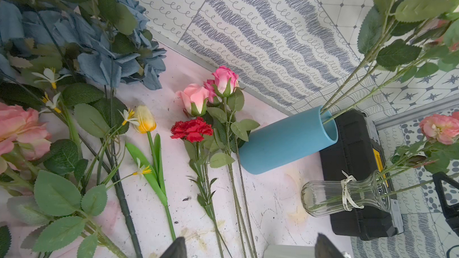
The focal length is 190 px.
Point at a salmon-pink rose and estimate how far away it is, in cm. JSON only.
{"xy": [30, 132], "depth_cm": 19.4}
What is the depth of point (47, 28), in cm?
24.3
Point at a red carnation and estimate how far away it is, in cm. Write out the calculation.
Pixel: (190, 130)
Endpoints: (172, 134), (210, 127)
Size in the image = sqrt((210 - 172)^2 + (134 - 127)^2) = 39 px
Physical size: about 6.6 cm
Distance = focal length * physical size / size in the image = 190 * 6.6 / 39 = 32.2 cm
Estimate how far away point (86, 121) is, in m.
0.252
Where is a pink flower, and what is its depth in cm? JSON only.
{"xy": [440, 127], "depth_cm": 42.5}
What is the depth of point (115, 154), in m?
0.287
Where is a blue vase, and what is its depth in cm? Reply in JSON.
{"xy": [297, 136], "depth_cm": 35.3}
